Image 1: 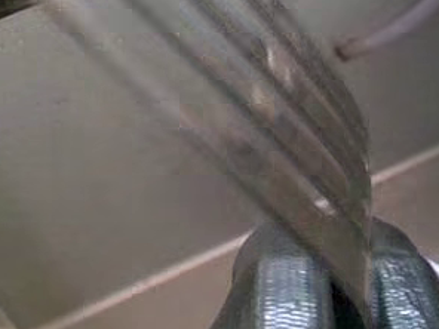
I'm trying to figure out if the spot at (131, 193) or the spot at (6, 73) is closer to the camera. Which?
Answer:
the spot at (6, 73)
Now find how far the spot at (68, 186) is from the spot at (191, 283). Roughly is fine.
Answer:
11 cm
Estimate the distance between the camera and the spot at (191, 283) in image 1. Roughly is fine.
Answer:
42 cm
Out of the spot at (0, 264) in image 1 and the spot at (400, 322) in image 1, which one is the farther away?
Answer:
the spot at (0, 264) in image 1
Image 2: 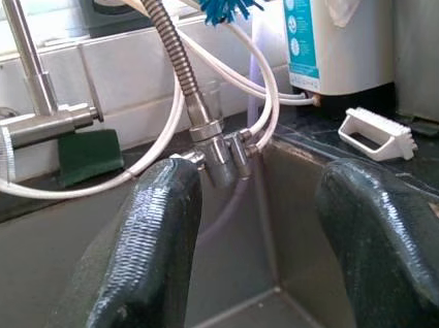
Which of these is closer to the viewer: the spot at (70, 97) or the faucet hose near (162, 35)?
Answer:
the faucet hose near (162, 35)
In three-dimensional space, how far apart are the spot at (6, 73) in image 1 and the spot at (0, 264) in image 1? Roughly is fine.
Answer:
13 cm
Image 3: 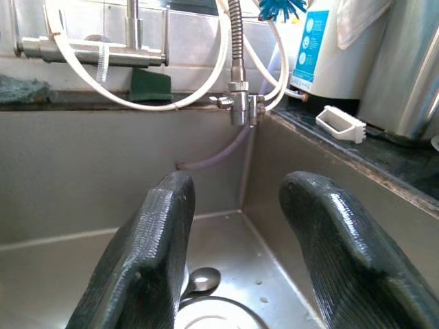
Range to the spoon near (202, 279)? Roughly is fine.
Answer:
40 cm
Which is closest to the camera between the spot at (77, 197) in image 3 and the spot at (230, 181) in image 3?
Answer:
the spot at (77, 197) in image 3
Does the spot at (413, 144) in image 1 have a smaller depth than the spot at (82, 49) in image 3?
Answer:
nope
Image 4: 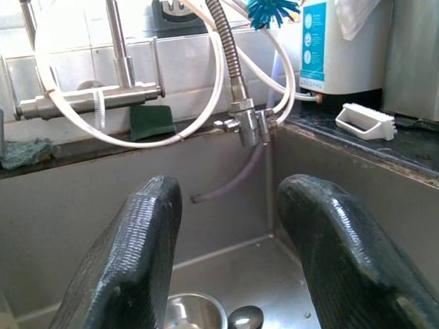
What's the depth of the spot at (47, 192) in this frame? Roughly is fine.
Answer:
38 cm
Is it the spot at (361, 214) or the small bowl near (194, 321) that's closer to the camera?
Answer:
the spot at (361, 214)
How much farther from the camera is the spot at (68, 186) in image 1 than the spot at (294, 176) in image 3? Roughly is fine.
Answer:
29 cm
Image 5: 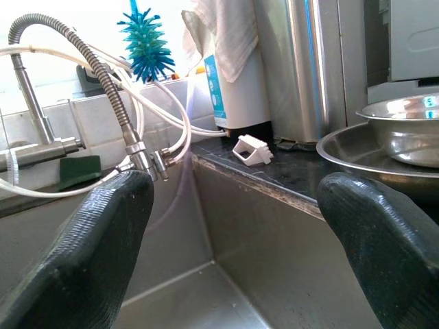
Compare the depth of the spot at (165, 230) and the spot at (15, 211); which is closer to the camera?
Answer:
the spot at (15, 211)
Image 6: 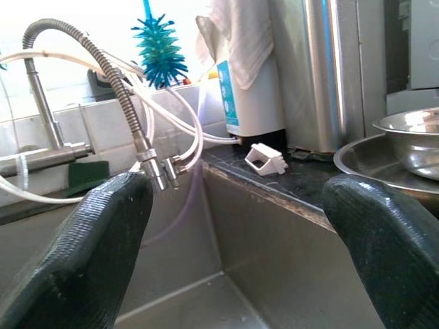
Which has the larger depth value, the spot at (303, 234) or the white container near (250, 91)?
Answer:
the white container near (250, 91)
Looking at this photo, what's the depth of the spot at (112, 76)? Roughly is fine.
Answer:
33 cm
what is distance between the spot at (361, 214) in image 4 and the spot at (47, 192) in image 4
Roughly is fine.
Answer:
40 cm
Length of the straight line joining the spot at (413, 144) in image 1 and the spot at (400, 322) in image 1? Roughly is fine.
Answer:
41 cm
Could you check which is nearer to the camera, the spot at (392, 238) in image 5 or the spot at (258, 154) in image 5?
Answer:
the spot at (392, 238) in image 5
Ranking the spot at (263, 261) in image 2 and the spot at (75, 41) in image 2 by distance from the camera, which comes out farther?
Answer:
the spot at (263, 261) in image 2
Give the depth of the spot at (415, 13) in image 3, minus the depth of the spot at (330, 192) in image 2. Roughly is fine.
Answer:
22 cm
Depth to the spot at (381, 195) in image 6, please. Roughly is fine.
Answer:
7 cm
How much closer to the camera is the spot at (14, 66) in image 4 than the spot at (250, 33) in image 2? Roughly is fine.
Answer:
11 cm
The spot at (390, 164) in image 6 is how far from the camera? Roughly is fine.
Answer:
28 cm
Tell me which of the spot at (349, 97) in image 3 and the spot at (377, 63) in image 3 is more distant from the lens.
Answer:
the spot at (349, 97) in image 3
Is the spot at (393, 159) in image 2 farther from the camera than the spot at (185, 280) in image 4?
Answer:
nope
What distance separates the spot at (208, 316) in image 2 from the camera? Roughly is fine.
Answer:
50 cm
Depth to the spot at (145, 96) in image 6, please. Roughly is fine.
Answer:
41 cm
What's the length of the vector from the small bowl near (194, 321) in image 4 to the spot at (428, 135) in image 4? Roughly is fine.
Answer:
35 cm
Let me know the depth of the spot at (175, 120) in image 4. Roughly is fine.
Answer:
48 cm
